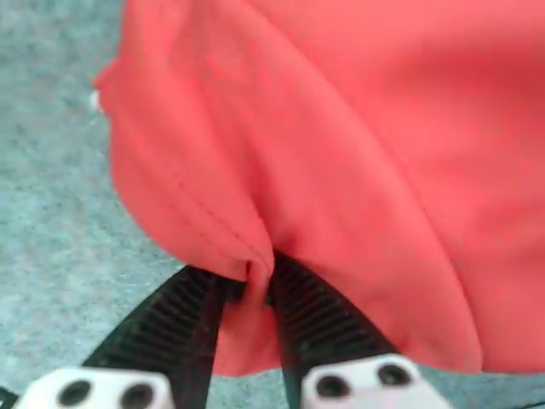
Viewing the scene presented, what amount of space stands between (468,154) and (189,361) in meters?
0.083

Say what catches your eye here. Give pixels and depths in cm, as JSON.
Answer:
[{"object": "red shirt", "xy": [358, 153], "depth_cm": 9.7}]

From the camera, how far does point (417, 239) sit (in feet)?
0.349

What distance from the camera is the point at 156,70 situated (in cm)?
8.8

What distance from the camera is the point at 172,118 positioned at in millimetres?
93

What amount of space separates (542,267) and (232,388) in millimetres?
111

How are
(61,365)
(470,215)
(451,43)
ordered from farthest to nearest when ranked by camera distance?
1. (61,365)
2. (470,215)
3. (451,43)

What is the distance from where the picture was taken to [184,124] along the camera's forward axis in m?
0.094

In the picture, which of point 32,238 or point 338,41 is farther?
point 32,238

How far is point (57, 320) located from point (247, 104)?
10.1 cm

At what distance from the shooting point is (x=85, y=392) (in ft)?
0.240

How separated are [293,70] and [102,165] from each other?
0.183 feet

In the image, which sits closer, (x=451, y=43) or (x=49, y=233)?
(x=451, y=43)

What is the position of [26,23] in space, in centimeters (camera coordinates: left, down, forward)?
(5.3, -3.9, 8.5)

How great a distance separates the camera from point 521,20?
0.265 feet

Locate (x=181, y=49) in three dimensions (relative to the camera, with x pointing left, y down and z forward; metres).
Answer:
(0.019, -0.034, 0.087)

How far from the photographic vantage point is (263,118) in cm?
9.5

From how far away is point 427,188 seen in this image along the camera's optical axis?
103 millimetres
